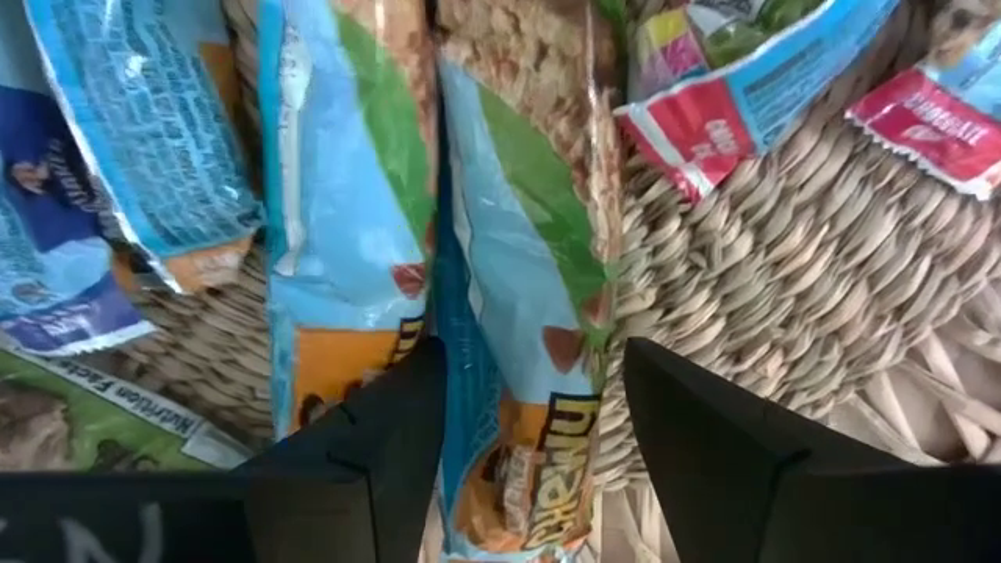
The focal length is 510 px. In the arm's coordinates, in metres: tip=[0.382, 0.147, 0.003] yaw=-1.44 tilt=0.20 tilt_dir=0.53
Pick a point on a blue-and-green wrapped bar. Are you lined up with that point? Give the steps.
Blue-and-green wrapped bar: pixel (516, 282)
Going straight down, the gripper lands at: (546, 364)
Offset right in the picture ≈ -0.005 m
Offset up in the picture ≈ 0.021 m
Picture right, in the arm's axes = (cos(yaw), sin(yaw)) = (cos(-1.44), sin(-1.44)) = (0.130, -0.991)
Picture up, in the arm's axes = (-sin(yaw), cos(yaw)) = (0.991, 0.130)
Move = offset right × picture right + offset up × picture up = -0.005 × (0.130, -0.991) + 0.021 × (0.991, 0.130) = (0.020, 0.008) m
Target = tip + move = (0.382, 0.147) + (0.020, 0.008) = (0.402, 0.155) m
Distance to move = √(0.020² + 0.008²) = 0.022 m
Lined up (within 0.02 m)? 0.022 ≥ 0.02, so no
